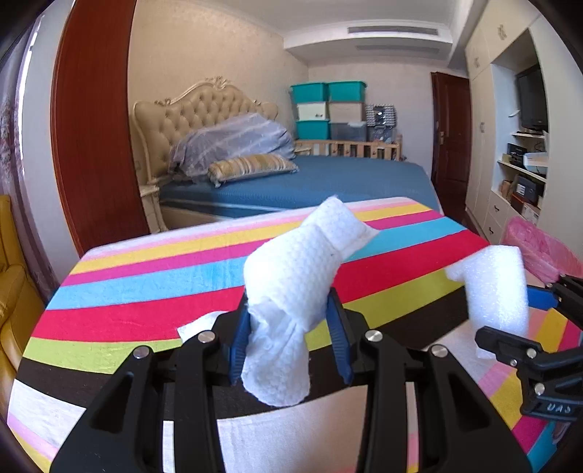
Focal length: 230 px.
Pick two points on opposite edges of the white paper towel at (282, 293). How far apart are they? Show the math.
True size ≈ 4.4 cm
Opposite edges: (243, 276), (325, 311)
Size in the image = √((325 − 243)² + (311 − 276)²) = 89 px
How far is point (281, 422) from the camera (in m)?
0.118
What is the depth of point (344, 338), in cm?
7.9
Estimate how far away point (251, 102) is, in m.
2.395
